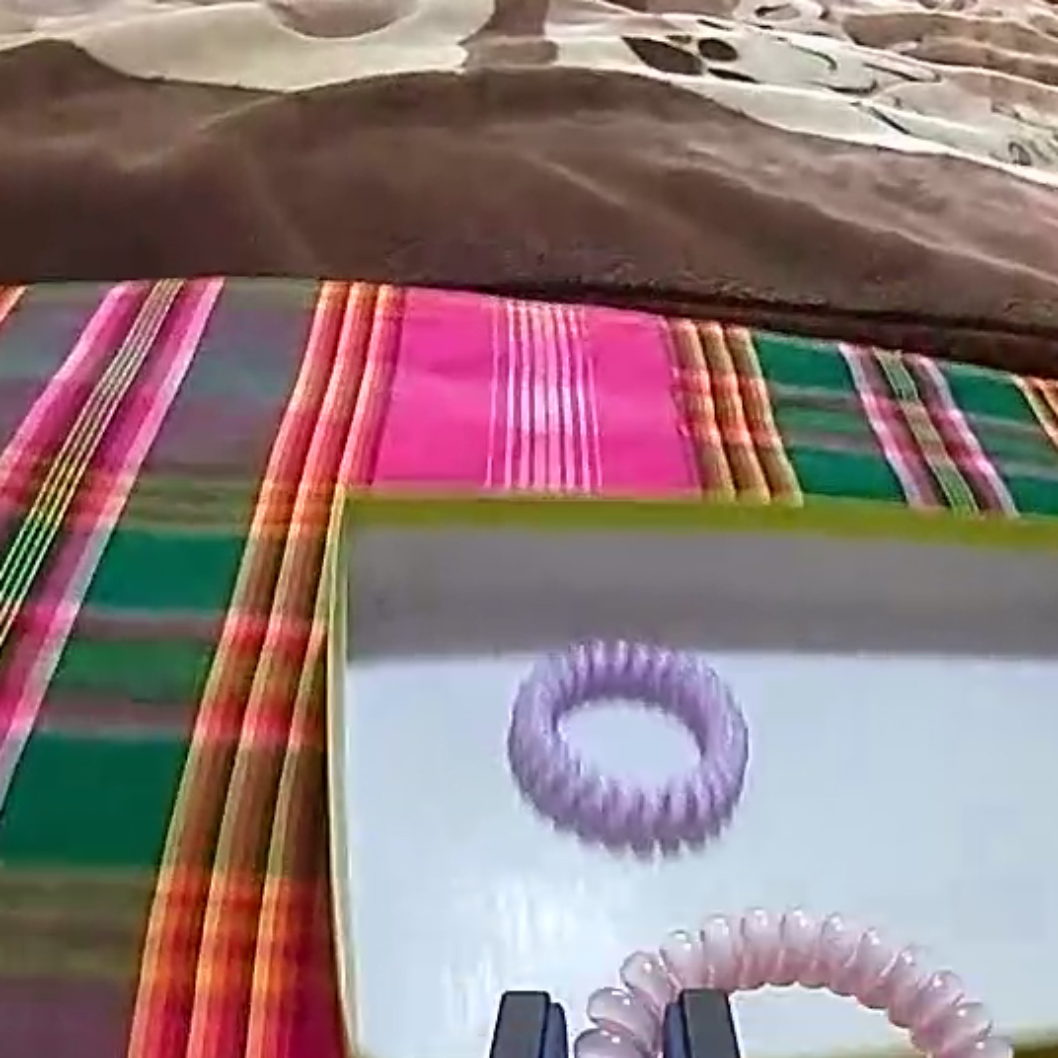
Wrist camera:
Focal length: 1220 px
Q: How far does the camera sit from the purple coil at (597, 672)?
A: I'd say 27.5 centimetres.
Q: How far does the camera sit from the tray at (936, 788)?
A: I'd say 27.5 centimetres.
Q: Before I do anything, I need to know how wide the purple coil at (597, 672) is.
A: 5.1 centimetres, roughly.
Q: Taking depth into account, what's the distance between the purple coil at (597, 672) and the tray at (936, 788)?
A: It's about 8.3 centimetres.
